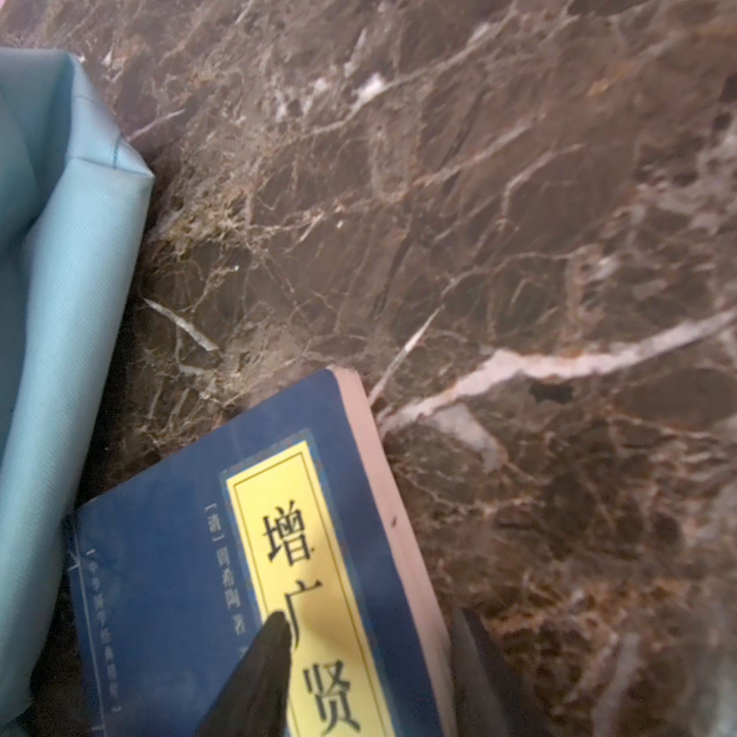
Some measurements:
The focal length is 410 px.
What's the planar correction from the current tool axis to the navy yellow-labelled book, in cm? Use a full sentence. Along its own axes, the gripper should go toward the navy yellow-labelled book by 2.6 cm to the left and 0.4 cm up.
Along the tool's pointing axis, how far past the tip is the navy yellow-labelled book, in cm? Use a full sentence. The along-axis distance from the fingertips to the navy yellow-labelled book works out to 1.9 cm.
